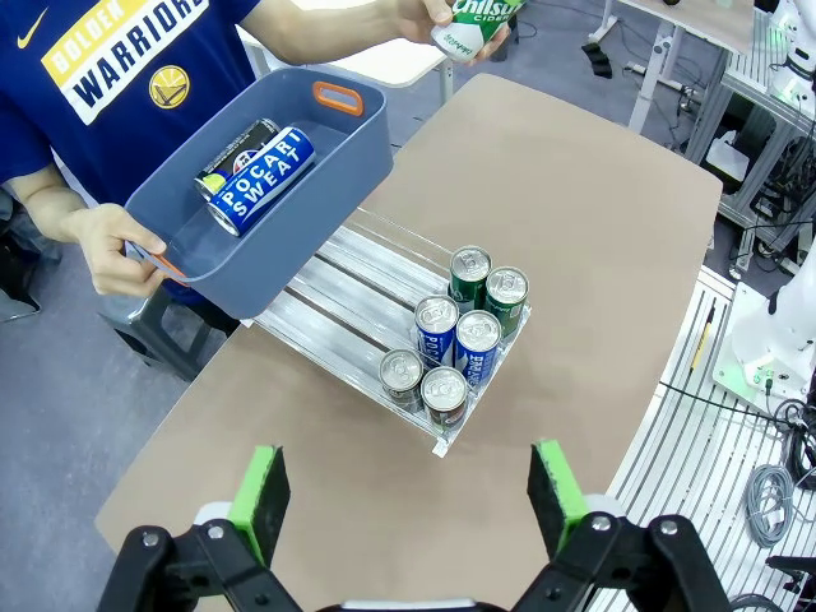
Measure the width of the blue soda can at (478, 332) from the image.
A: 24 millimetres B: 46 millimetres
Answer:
B: 46 millimetres
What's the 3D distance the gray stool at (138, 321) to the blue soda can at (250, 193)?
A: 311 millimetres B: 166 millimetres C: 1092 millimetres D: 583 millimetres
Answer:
C: 1092 millimetres
